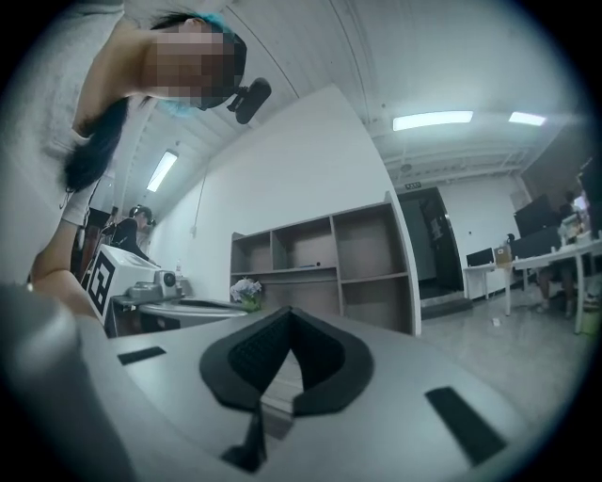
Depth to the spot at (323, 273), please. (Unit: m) approximately 0.674 metres
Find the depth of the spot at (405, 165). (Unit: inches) approximately 74.2 inches
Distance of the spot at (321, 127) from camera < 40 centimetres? no
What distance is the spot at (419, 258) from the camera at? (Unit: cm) approximately 289.7 centimetres
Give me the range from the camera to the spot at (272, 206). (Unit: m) approximately 0.971 metres
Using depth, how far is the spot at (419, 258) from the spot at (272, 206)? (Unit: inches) approximately 150.3 inches
